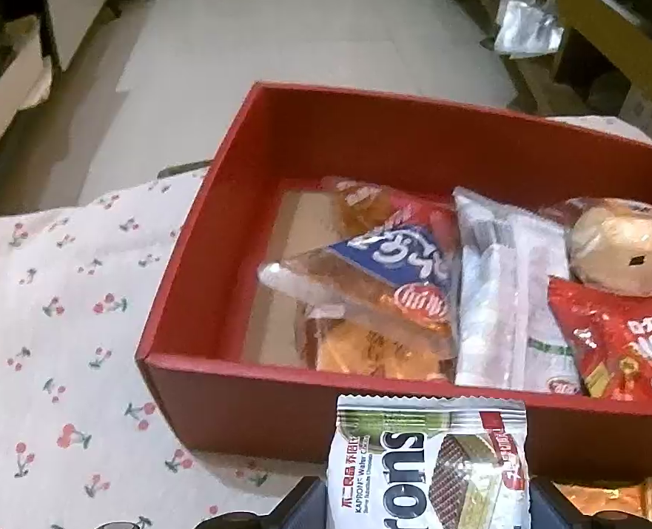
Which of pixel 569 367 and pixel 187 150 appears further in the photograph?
pixel 187 150

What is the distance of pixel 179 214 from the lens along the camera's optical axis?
0.327 metres

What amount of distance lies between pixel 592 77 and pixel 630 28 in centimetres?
22.1

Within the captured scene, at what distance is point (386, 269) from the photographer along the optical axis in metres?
0.243

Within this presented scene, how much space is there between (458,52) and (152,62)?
67.2 centimetres

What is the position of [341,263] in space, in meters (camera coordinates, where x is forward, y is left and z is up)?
(0.243, -0.007, 0.001)

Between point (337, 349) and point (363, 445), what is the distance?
0.083m

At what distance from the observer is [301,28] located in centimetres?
124.4

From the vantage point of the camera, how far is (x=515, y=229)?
0.272m

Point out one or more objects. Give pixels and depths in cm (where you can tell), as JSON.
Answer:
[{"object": "red box", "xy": [356, 438], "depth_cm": 15.4}, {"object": "clear white packet", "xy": [505, 302]}, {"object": "blue-and-orange packet", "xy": [385, 265], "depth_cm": 24.4}, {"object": "wrapped bun", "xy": [622, 248], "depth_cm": 25.0}, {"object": "red snack bag", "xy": [636, 346], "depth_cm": 22.7}]

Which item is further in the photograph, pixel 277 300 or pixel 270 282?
pixel 277 300

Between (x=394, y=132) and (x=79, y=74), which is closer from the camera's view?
(x=394, y=132)

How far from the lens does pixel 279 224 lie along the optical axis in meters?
0.323

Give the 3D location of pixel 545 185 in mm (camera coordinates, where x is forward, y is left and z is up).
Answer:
(323, -133, 52)

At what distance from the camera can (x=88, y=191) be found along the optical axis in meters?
0.817

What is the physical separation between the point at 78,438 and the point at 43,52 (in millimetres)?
864

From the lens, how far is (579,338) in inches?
9.29

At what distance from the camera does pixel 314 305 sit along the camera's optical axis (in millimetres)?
237
